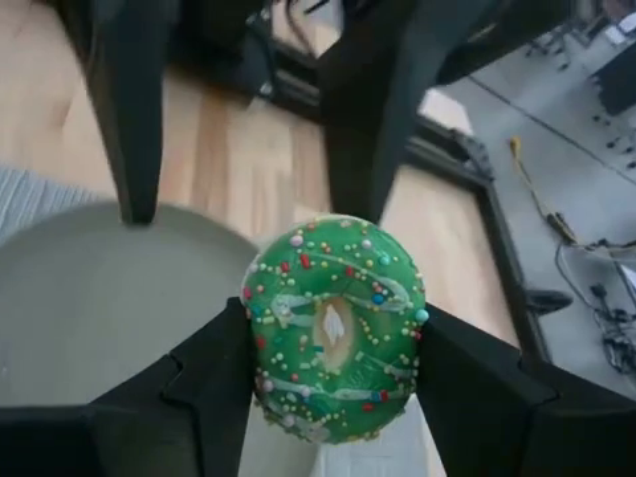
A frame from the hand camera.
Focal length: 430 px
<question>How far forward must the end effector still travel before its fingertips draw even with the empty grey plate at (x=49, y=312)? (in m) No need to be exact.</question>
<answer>0.09 metres more.</answer>
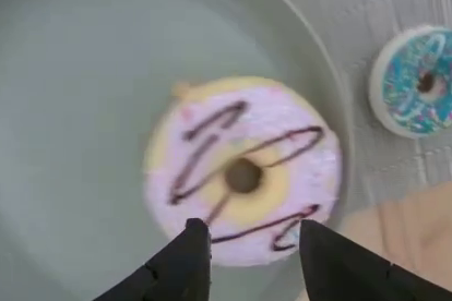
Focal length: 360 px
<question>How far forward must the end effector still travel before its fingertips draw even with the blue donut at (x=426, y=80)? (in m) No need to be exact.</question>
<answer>0.06 metres more.</answer>
